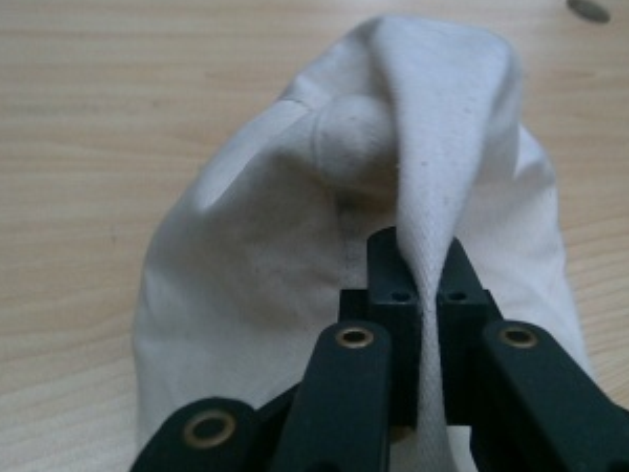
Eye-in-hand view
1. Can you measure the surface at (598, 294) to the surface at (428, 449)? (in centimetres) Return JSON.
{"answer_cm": 21.9}
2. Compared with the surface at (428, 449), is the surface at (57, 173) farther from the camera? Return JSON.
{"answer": true}
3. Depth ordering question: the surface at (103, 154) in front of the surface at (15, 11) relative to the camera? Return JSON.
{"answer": true}
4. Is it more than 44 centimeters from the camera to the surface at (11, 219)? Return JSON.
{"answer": false}
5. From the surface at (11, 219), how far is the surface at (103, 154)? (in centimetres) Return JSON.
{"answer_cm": 5.6}
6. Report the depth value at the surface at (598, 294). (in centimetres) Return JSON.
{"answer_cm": 24.5}
